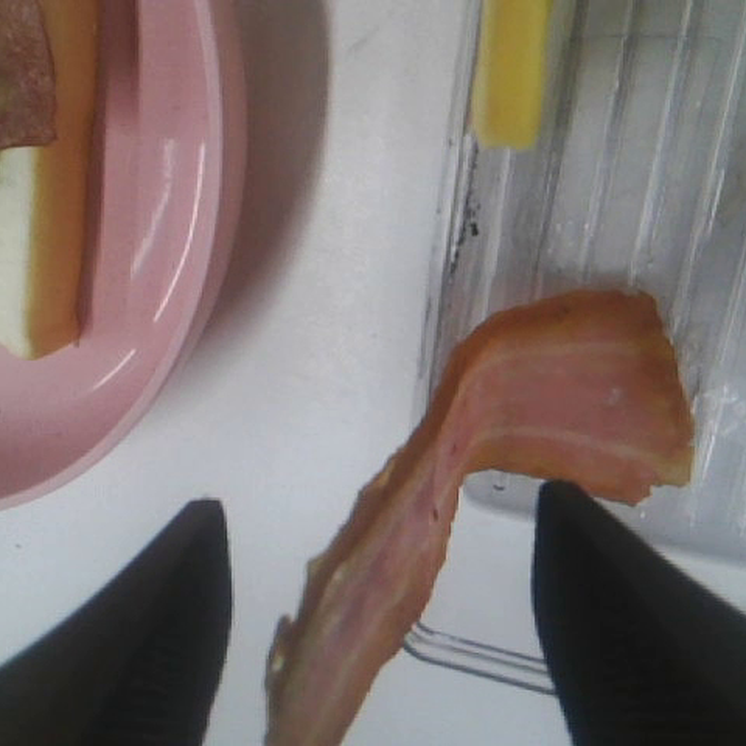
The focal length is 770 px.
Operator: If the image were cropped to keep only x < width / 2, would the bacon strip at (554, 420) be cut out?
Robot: Yes
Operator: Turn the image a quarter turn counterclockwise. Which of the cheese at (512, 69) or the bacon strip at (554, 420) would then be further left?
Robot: The cheese
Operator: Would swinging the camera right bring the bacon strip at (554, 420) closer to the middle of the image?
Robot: Yes
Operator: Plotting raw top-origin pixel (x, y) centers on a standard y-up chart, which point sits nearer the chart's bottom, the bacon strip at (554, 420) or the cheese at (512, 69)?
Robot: The cheese
